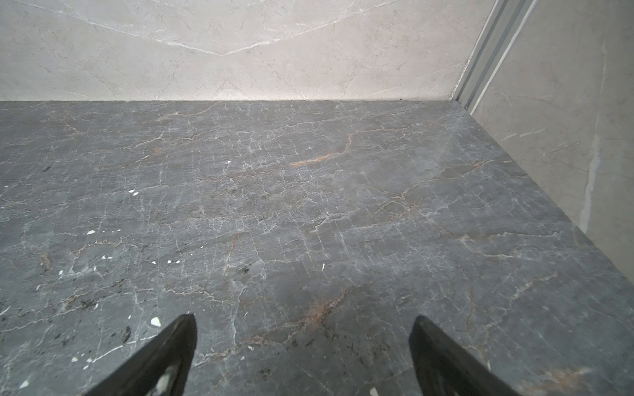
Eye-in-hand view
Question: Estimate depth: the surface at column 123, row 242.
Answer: 21.0 cm.

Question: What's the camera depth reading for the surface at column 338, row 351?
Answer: 15.4 cm.

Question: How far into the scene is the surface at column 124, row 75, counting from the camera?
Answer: 39.8 cm.

